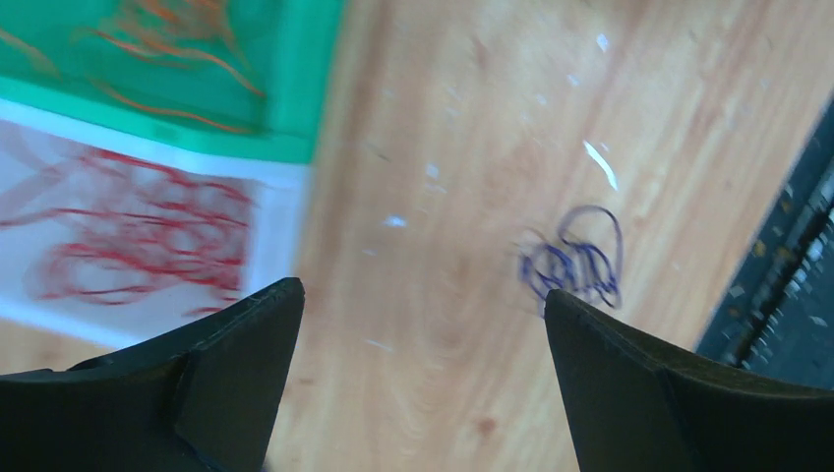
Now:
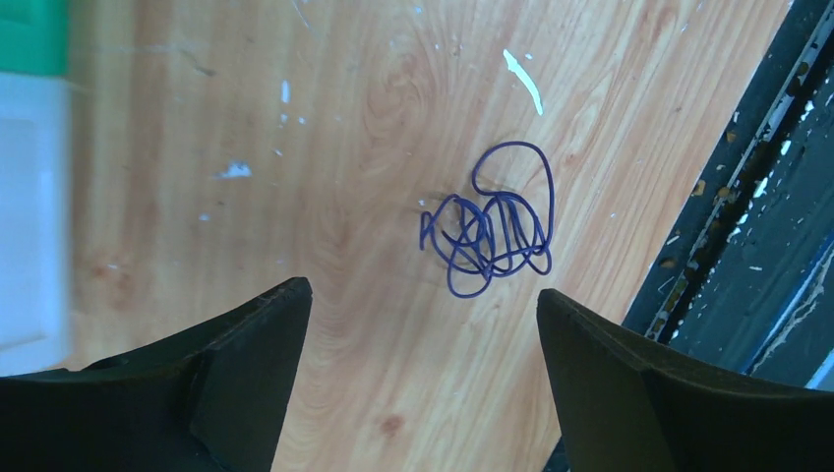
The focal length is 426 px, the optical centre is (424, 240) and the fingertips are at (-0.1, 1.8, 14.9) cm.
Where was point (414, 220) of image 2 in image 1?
[515, 261]
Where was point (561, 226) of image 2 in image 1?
[632, 273]
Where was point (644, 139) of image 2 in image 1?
[701, 207]
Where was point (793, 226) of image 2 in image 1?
out of view
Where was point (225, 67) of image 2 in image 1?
[396, 155]
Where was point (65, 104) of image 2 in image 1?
[306, 180]
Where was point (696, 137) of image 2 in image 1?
[747, 206]
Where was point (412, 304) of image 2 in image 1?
[510, 326]
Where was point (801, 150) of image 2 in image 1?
out of view
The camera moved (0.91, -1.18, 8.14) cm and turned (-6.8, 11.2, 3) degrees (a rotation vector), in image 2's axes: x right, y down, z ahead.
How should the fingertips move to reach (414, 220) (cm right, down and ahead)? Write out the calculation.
Match in image 1: (515, 261)
Lens distortion: small
Without the rotation = (515, 261) rotated by (6.8, -11.2, -3) degrees = (430, 208)
Disparity in x = 430 - 414 = 16 px
Pixels from centre = 430 - 424 = 6 px
Depth = (focal length * move right - pixels from centre * move ahead) / disparity = (426 * 0.91 - 6 * 8.14) / 16 = (387.66 - 48.84) / 16 = 338.82 / 16 = 21.2 cm
Right of the camera = (x - centre x) * depth / focal length = (414 - 424) * 21.2 / 426 = -0.5 cm
Down from the camera = (y - centre y) * depth / focal length = (220 - 240) * 21.2 / 426 = -1.0 cm
From the fingertips = (right, down, depth) - fingertips = (-0.5, -1.0, 21.2) - (-0.1, 1.8, 14.9) = (-0.4, -2.8, 6.3) cm
Between the fingers? no
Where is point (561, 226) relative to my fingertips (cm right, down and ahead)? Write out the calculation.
Match in image 1: (632, 273)
Lens distortion: small
Without the rotation = (632, 273) rotated by (6.8, -11.2, -3) degrees = (537, 214)
Disparity in x = 537 - 561 = -24 px
Pixels from centre = 537 - 424 = 113 px
Depth = (focal length * move right - pixels from centre * move ahead) / disparity = (426 * 0.91 - 113 * 8.14) / (-24) = (387.66 - 919.82) / (-24) = -532.16 / (-24) = 22.2 cm
Right of the camera = (x - centre x) * depth / focal length = (561 - 424) * 22.2 / 426 = 7.1 cm
Down from the camera = (y - centre y) * depth / focal length = (226 - 240) * 22.2 / 426 = -0.7 cm
From the fingertips = (right, down, depth) - fingertips = (7.1, -0.7, 22.2) - (-0.1, 1.8, 14.9) = (7.2, -2.5, 7.3) cm
Between the fingers? no
